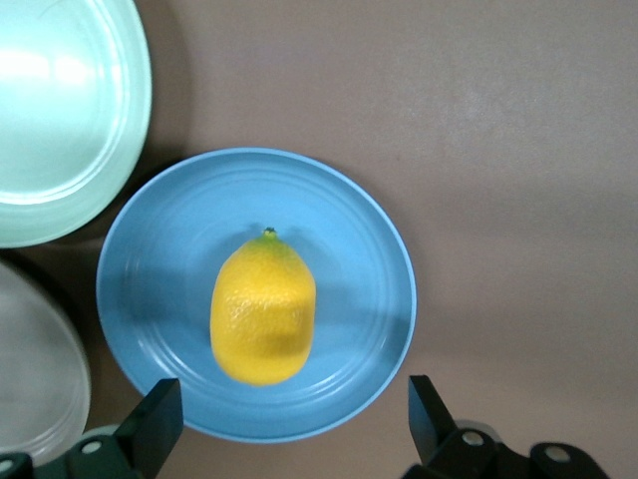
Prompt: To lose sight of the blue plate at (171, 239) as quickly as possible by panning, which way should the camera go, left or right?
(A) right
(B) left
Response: (A) right

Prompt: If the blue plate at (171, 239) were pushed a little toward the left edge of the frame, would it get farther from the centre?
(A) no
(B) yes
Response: (B) yes

